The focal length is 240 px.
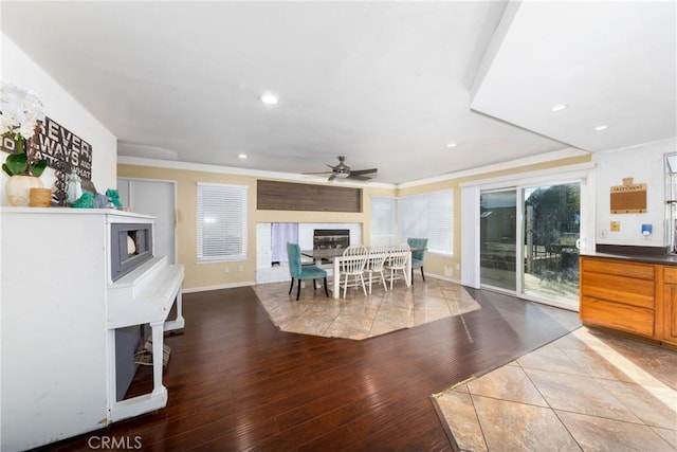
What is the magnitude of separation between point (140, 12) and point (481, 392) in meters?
3.33

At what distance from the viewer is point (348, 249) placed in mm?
4324

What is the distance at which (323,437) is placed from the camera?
4.92ft

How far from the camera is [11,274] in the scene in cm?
134

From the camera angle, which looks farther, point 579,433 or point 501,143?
point 501,143

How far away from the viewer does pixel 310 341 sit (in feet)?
8.91

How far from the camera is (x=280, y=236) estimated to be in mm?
5641

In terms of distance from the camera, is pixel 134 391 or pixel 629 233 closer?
pixel 134 391

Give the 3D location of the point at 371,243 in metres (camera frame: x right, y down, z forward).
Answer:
(0.93, 0.50, 6.77)

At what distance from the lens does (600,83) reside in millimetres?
1734

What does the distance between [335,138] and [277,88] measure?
4.32 ft

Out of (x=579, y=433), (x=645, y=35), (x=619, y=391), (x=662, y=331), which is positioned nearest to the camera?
(x=645, y=35)

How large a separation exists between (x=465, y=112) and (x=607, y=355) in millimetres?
2818

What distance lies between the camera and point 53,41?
156 cm

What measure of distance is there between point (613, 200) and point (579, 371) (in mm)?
2502

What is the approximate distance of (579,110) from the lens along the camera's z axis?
2162 mm

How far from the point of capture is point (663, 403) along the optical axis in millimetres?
1778

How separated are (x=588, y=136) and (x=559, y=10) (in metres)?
2.52

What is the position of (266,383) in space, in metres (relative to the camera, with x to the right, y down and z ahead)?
(-0.60, 1.30, 2.01)

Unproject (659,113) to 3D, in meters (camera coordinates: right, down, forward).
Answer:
(2.94, -1.03, 2.23)

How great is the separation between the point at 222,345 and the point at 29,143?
227 centimetres

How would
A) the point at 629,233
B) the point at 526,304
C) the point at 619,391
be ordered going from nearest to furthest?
the point at 619,391 → the point at 629,233 → the point at 526,304

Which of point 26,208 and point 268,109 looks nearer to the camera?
point 26,208
